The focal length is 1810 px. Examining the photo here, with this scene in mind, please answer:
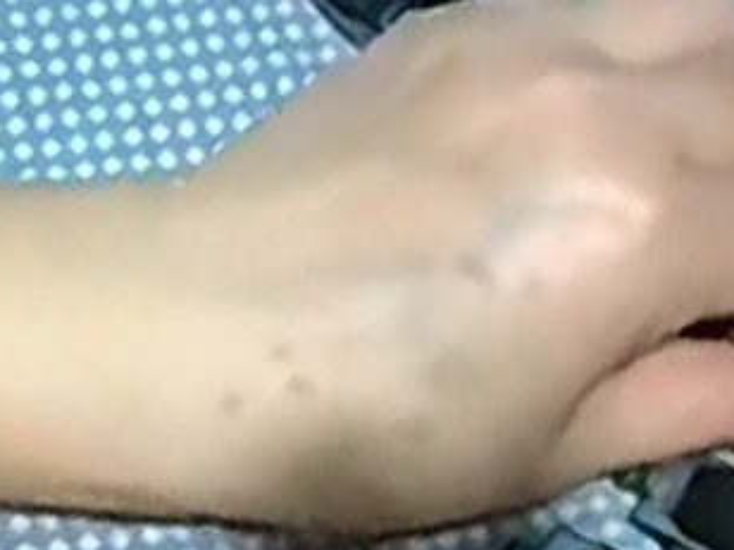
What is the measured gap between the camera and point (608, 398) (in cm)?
28.1

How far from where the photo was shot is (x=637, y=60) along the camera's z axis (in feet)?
0.850

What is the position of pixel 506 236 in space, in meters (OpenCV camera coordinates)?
(0.019, -0.005, 0.246)

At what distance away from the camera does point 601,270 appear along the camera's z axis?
0.246m

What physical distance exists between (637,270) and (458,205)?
0.026 meters

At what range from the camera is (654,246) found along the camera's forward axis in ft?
0.809

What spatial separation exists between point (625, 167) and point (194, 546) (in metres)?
0.109

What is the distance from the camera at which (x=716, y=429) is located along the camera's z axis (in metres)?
0.285

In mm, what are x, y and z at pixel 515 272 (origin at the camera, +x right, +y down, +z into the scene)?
(20, 0, 246)

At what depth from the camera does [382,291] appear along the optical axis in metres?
0.249

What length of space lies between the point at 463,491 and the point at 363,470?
0.053 ft

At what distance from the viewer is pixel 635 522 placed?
11.81 inches

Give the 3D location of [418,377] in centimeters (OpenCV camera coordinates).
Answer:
(0.7, 1.4, 25.0)

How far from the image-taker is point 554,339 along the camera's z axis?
9.79 inches

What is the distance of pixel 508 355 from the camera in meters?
0.249
